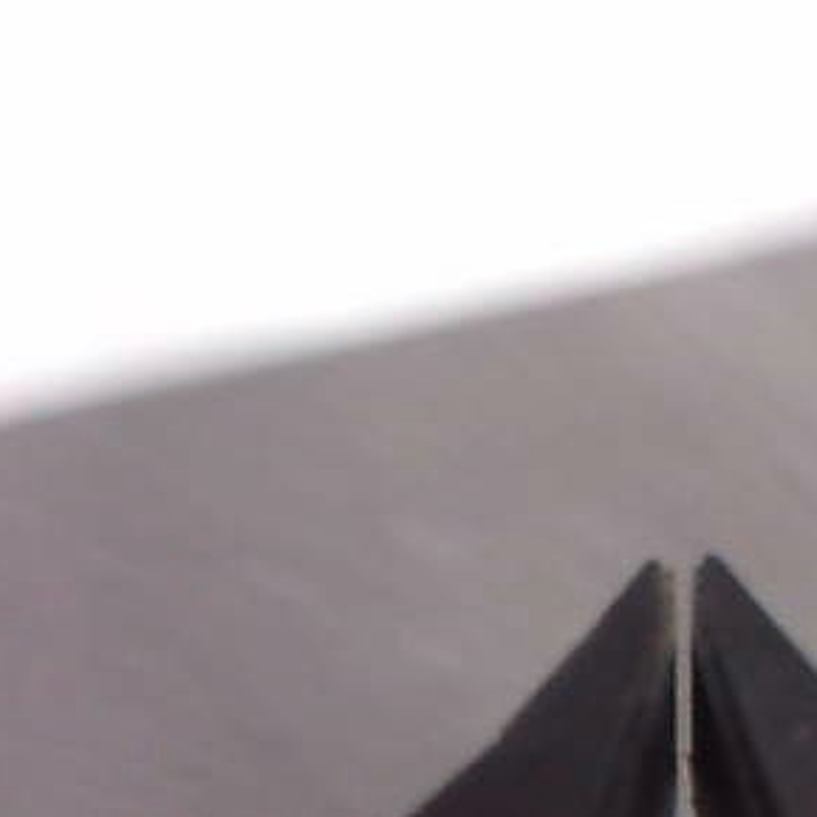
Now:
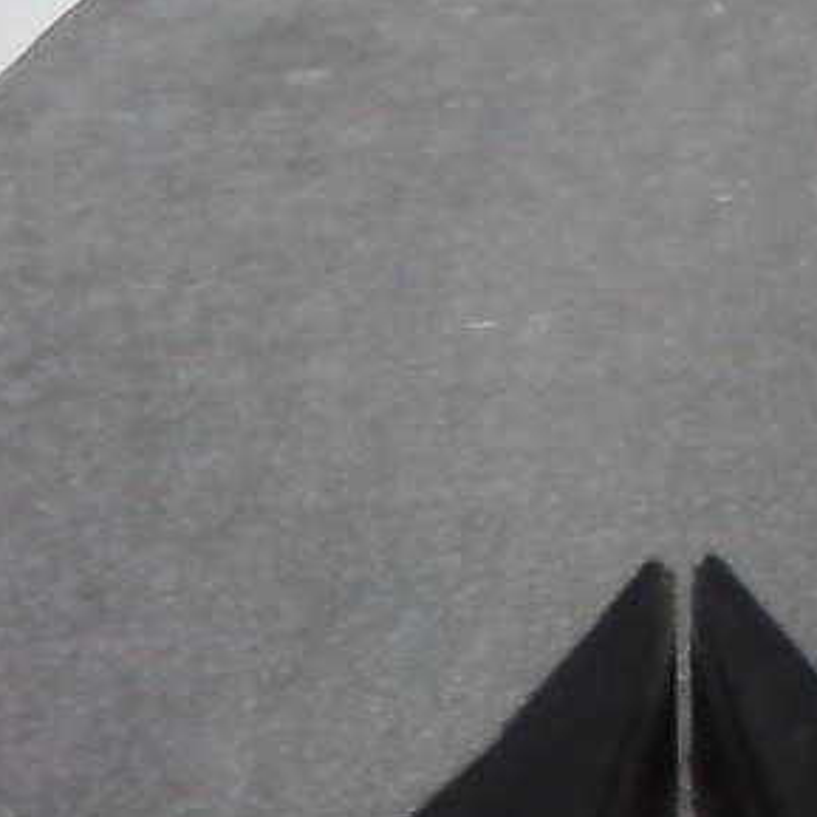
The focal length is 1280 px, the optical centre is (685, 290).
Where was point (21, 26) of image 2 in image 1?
out of view
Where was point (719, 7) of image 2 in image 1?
[125, 566]
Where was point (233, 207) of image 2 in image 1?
out of view
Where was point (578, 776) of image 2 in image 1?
on the gripper
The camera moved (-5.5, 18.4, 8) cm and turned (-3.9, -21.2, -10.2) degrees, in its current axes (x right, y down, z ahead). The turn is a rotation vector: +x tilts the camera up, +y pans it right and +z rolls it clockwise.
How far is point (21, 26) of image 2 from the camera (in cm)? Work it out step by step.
In image 1: out of view, so can't triangulate
Estimated depth ≈ 71.9 cm
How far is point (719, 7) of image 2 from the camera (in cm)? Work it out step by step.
In image 1: (125, 566)
Lens distortion: small
Without the rotation = (125, 566) rotated by (3.9, 21.2, 10.2) degrees = (604, 402)
Shift in y = 402 − 7 = 395 px
Pixels from centre = 402 − 290 = 112 px
Depth = (focal length × move down − pixels from centre × move ahead) / shift = (1280 × 18.4 − 112 × 8) / 395 = (23552 − 896) / 395 = 22656 / 395 = 57.4 cm
